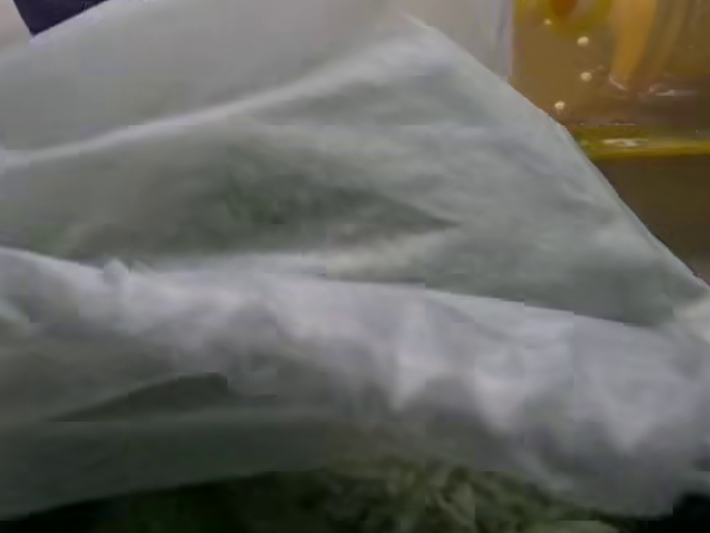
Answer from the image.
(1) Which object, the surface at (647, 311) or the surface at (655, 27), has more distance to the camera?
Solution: That would be the surface at (655, 27).
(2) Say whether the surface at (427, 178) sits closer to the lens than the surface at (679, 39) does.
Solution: Yep.
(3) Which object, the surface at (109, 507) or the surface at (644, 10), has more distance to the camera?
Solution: The surface at (644, 10) is deeper.
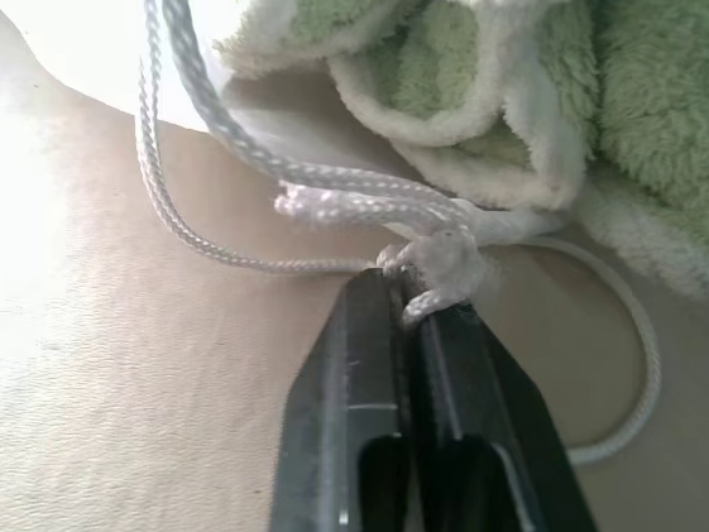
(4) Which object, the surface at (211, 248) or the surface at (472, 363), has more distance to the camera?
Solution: That would be the surface at (211, 248).
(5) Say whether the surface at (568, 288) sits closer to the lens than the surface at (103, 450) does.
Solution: Nope.
